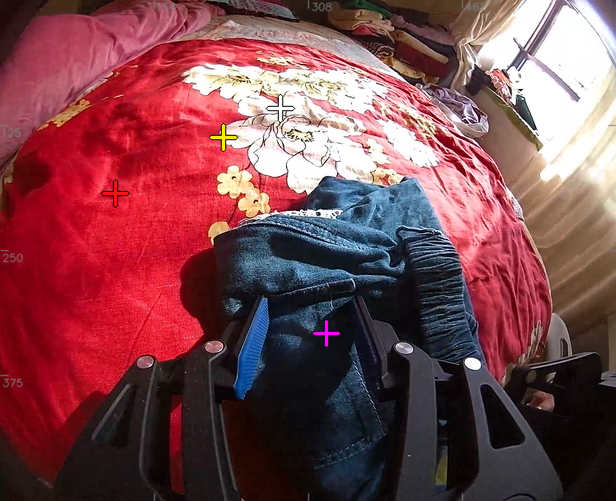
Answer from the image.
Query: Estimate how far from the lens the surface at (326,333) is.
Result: Approx. 10.6 cm.
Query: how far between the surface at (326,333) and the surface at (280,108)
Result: Approx. 24.3 cm.
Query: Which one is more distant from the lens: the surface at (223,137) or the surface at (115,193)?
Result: The surface at (223,137).
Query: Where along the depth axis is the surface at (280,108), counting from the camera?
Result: Approx. 23.8 cm.
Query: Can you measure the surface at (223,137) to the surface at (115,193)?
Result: Approx. 10.7 cm.
